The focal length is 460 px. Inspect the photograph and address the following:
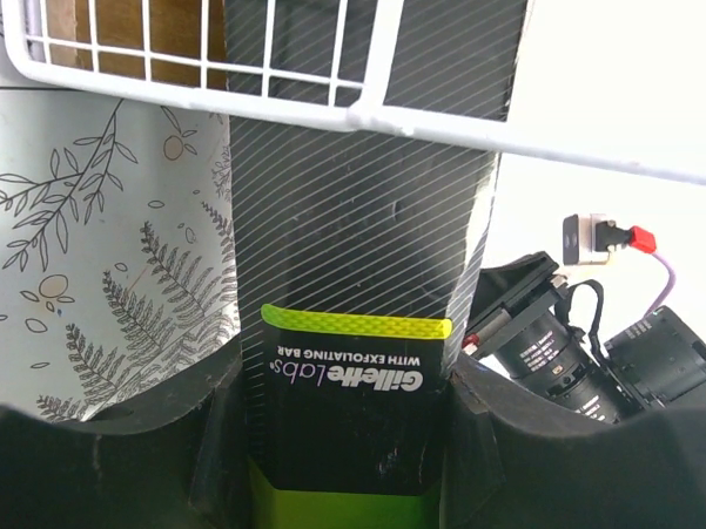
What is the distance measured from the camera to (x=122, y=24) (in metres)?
0.09

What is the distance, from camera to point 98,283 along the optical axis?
134 millimetres

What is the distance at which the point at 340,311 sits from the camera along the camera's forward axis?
3.50 inches

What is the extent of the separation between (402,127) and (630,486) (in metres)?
0.05

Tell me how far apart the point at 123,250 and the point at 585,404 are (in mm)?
321

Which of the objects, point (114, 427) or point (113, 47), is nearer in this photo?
point (114, 427)

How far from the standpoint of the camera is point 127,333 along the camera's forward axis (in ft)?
0.49

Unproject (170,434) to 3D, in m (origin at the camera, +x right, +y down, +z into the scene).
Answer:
(-0.026, 0.025, 0.065)

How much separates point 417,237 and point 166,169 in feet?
0.33

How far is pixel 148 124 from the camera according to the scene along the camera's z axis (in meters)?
0.14

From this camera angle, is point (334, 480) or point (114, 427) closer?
point (114, 427)

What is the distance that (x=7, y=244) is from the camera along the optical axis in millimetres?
106

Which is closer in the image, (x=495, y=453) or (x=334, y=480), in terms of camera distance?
(x=495, y=453)

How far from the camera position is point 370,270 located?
0.09m

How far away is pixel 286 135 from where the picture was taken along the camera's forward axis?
0.08 m

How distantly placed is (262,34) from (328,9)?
0.01 m

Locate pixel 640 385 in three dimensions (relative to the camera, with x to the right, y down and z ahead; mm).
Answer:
(201, 84, 319)
